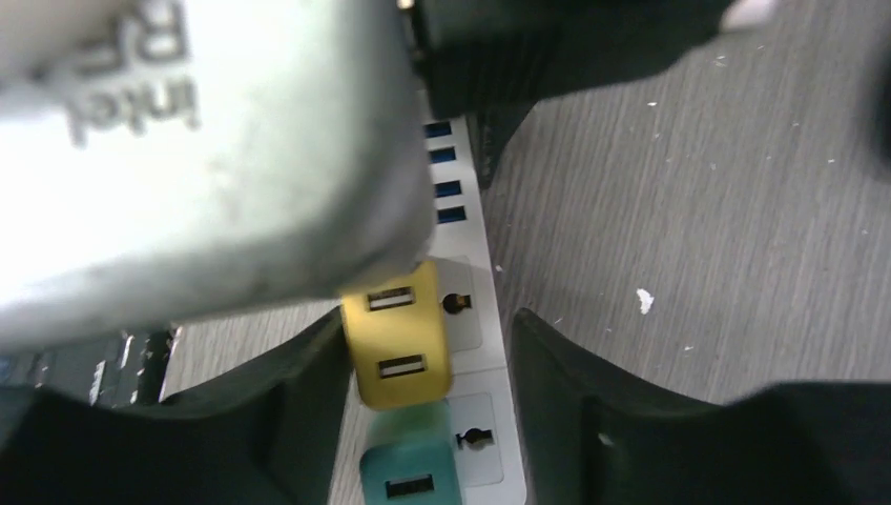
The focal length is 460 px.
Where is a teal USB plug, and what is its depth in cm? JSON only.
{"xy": [407, 465], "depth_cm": 12.0}
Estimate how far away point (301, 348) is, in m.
0.10
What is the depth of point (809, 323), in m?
0.19
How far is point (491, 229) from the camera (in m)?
0.19
